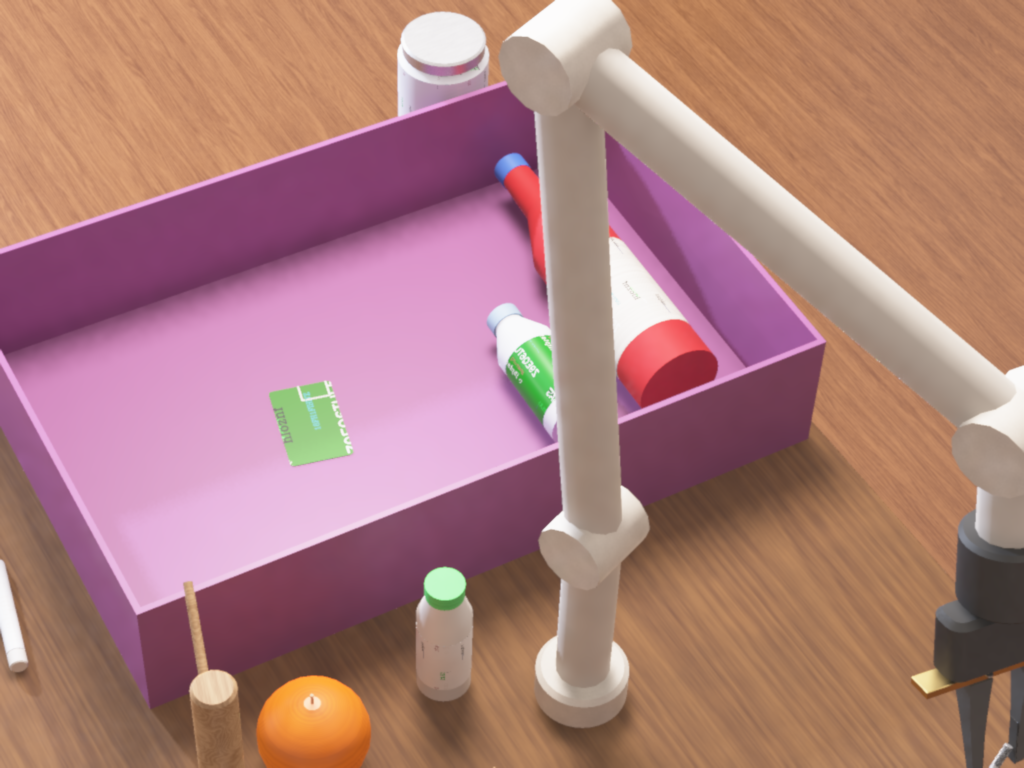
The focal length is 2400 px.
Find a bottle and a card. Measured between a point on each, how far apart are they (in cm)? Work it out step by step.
Bottle: pixel (444, 637), depth ≈ 177.8 cm
Card: pixel (310, 423), depth ≈ 202.1 cm
Gap in the image plane ≈ 19.6 cm
Depth gap = 202.1 − 177.8 = 24.3 cm
Total distance = √(gap in the image plane² + depth gap²) = √(19.6² + 24.3²) = 31.2 cm
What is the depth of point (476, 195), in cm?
221.6
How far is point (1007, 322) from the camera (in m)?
3.201
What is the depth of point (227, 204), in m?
2.073
